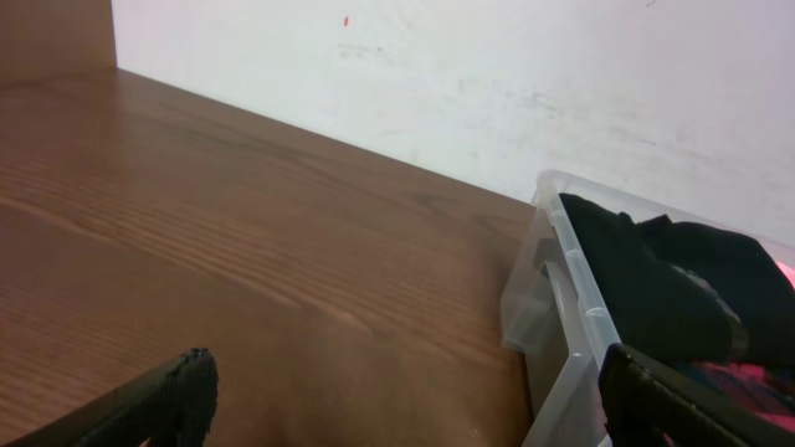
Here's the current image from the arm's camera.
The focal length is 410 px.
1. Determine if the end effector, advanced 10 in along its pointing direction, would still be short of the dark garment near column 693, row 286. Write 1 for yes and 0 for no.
0
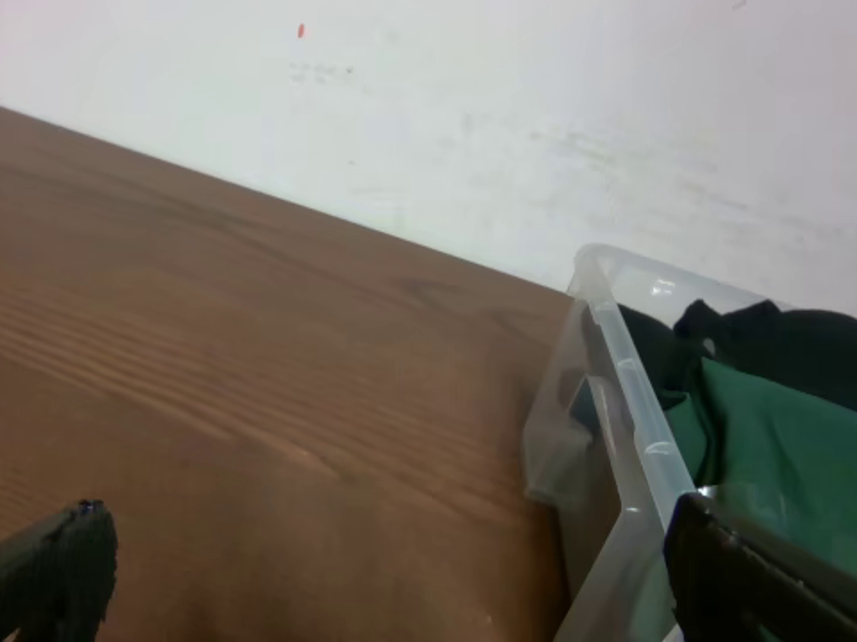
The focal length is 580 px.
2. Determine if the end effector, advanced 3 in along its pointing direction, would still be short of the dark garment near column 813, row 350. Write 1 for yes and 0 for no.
1
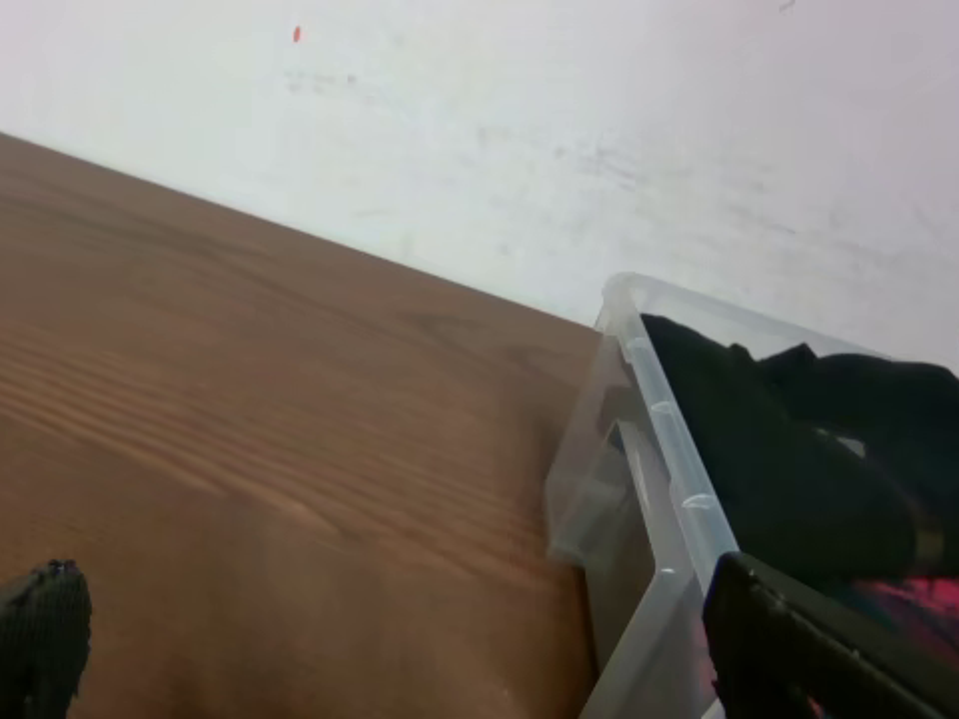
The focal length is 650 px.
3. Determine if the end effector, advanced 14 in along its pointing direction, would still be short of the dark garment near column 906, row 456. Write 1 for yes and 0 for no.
0
